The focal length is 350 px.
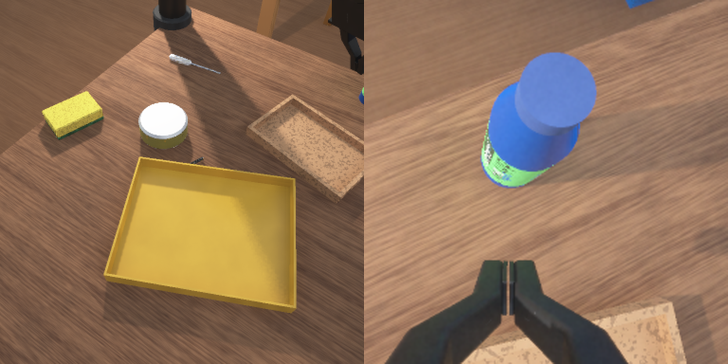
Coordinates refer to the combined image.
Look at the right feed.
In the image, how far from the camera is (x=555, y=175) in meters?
0.28

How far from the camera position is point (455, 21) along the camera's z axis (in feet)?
3.12

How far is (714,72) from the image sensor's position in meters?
0.32

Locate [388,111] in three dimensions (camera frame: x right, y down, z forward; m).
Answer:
(-0.418, -0.187, 0.879)

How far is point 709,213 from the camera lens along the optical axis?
0.30 metres

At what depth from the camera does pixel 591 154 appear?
28.7 cm

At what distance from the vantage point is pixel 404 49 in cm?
90.8

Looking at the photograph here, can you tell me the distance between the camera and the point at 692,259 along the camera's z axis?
0.968 feet

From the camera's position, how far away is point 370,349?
0.23m

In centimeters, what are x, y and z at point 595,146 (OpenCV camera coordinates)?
(3.9, -3.0, 28.8)

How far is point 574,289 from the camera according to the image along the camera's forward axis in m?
0.27
